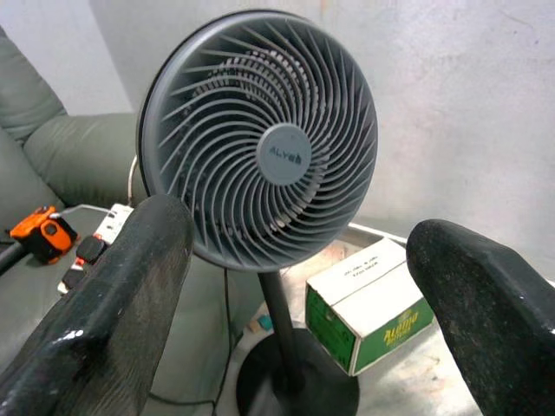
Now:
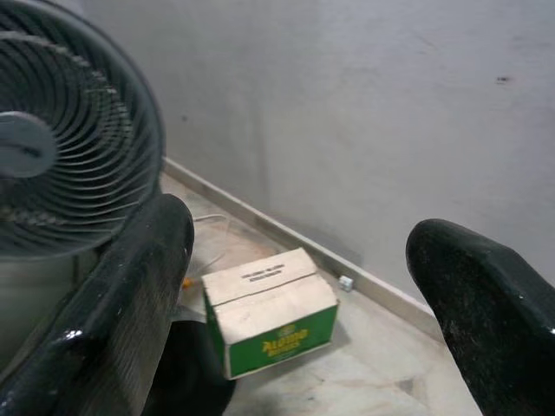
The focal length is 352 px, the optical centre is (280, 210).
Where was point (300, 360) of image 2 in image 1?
[410, 346]
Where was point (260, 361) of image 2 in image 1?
[380, 352]
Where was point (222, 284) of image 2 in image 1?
[330, 284]
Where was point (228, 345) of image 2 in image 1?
[360, 338]
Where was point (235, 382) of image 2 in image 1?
[357, 378]
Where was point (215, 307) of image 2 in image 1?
[333, 306]
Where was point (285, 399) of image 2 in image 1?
[410, 383]
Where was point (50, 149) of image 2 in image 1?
[308, 154]
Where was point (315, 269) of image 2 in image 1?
hidden
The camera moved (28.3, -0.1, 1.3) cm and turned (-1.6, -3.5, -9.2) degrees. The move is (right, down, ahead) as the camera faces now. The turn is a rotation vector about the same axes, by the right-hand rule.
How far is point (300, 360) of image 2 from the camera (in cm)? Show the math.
In image 1: (410, 346)
Lens distortion: small
With the camera's turn undone = (410, 346) rotated by (1.6, 3.5, 9.2) degrees = (410, 359)
Disparity in x = 410 − 300 = 110 px
Pixels from centre = 410 − 280 = 130 px
Depth = (focal length × move right − pixels from centre × move ahead) / disparity = (352 × 28.3 − 130 × 1.3) / 110 = (9961.6 − 169) / 110 = 9792.6 / 110 = 89.0 cm
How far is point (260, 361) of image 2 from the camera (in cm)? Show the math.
In image 1: (380, 352)
Lens distortion: small
With the camera's turn undone = (380, 352) rotated by (1.6, 3.5, 9.2) degrees = (379, 359)
Disparity in x = 379 − 260 = 119 px
Pixels from centre = 379 − 280 = 99 px
Depth = (focal length × move right − pixels from centre × move ahead) / disparity = (352 × 28.3 − 99 × 1.3) / 119 = (9961.6 − 128.7) / 119 = 9832.9 / 119 = 82.6 cm
